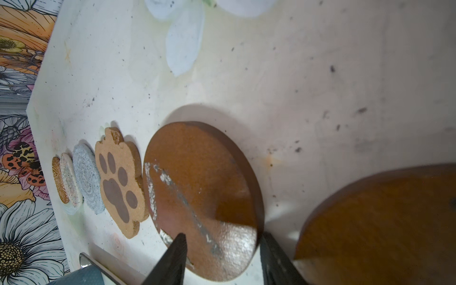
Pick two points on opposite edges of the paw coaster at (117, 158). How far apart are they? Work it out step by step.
Physical size: about 12.6 cm
Edges: (113, 127), (130, 238)
Size in the image = sqrt((130 - 113)^2 + (238 - 127)^2) = 112 px
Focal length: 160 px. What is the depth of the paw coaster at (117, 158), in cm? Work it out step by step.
Distance from the camera = focal length * physical size / size in the image = 160 * 12.6 / 112 = 18.0 cm
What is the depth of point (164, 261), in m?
0.071
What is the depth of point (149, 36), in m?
0.124
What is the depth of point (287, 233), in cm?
8.6
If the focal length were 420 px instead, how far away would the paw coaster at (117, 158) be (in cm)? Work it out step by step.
Distance from the camera = focal length * physical size / size in the image = 420 * 12.6 / 112 = 47.2 cm
